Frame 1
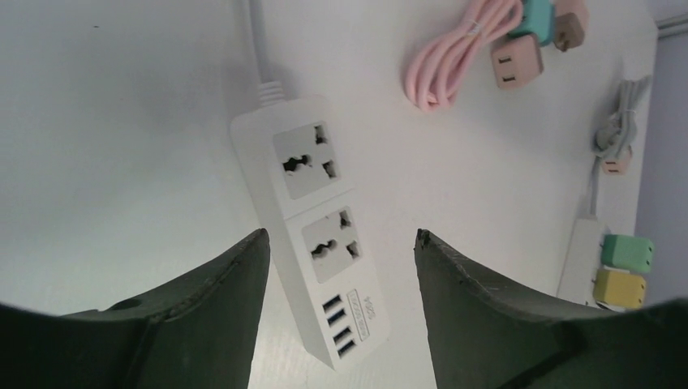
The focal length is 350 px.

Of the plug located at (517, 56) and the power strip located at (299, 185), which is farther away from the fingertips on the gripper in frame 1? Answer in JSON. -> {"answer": "plug"}
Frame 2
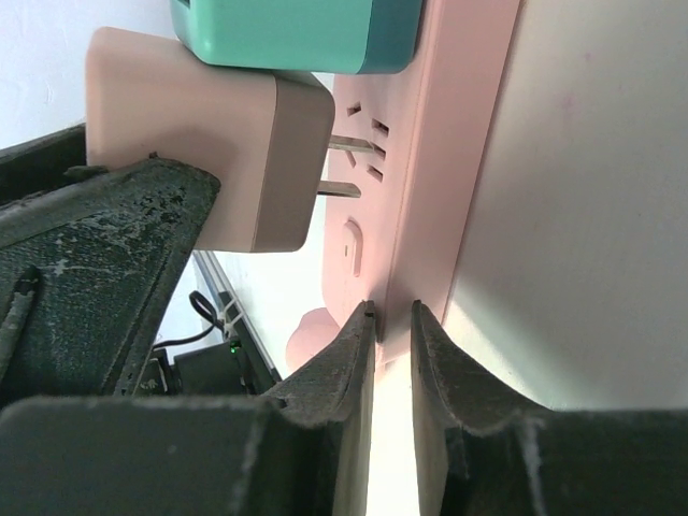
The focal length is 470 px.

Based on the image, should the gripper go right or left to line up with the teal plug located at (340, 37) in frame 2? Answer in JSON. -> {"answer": "left"}
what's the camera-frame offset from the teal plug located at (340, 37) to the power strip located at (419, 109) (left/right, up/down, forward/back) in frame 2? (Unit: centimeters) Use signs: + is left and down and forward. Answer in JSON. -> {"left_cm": -1.7, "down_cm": 0.9, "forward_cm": 1.8}
